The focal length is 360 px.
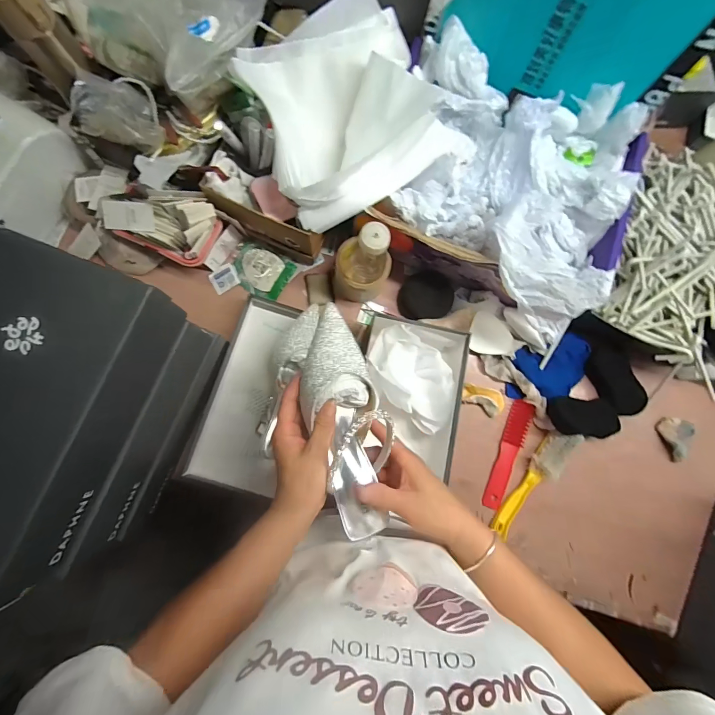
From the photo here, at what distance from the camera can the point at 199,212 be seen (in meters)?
0.547

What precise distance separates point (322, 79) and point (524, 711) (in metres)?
0.720

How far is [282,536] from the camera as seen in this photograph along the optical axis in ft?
1.157

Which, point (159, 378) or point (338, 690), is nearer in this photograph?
point (338, 690)

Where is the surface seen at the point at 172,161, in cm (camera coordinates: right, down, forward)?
(-27.9, -29.6, 53.5)

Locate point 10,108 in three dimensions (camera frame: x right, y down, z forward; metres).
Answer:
(-0.510, -0.368, 0.524)

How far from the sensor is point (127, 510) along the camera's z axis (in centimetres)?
47.2

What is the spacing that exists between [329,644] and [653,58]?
2.393ft

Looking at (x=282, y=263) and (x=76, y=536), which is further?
(x=282, y=263)

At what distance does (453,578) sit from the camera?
1.109 feet

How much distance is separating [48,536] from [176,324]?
0.754ft

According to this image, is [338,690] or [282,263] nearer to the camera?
[338,690]

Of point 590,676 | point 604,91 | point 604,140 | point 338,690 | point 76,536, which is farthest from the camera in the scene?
point 604,140

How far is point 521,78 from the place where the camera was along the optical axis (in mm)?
525

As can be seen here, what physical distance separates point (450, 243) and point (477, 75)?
240 mm

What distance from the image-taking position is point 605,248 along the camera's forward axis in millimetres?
545

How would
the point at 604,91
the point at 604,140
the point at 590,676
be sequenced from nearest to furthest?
1. the point at 590,676
2. the point at 604,91
3. the point at 604,140

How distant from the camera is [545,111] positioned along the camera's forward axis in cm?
49.4

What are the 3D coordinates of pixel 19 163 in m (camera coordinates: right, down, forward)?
(-0.486, -0.281, 0.515)

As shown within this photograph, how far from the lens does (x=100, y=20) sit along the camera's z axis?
0.512 metres

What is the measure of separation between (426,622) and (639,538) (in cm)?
59.1

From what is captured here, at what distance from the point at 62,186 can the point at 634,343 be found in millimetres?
988

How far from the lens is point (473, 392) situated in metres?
0.620
